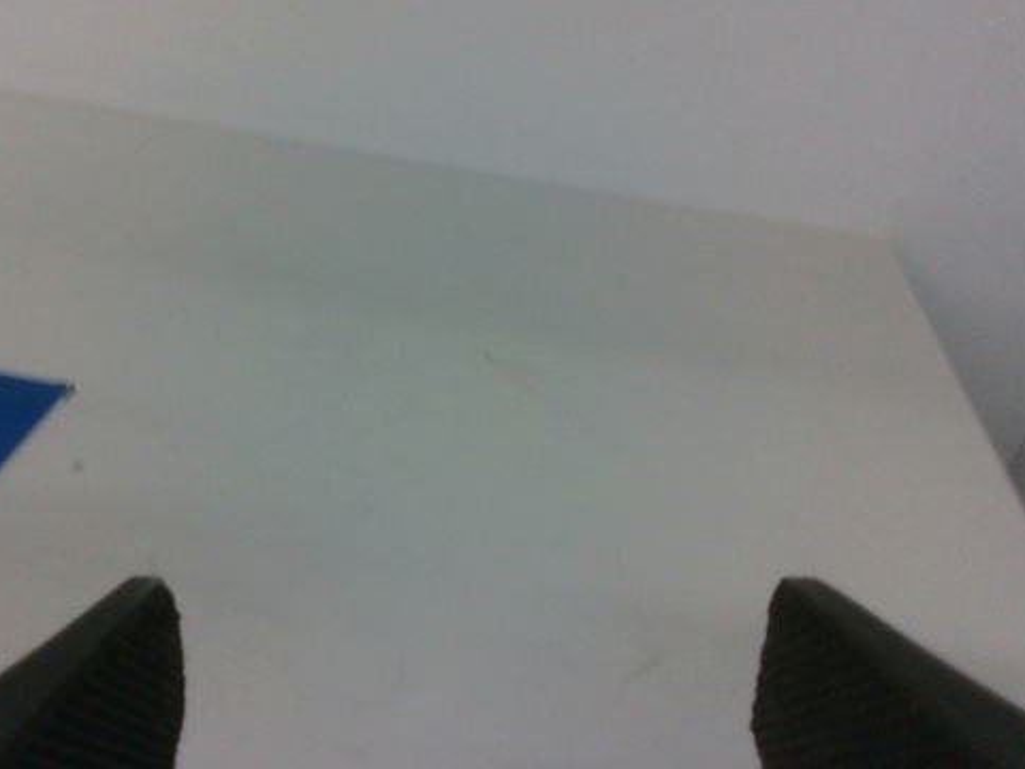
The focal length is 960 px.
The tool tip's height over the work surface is 15.1cm.
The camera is 24.2cm above the work surface.
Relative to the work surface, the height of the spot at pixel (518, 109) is 4.4cm.
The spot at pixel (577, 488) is 0.0cm above the work surface.
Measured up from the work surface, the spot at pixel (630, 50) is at 9.1cm.
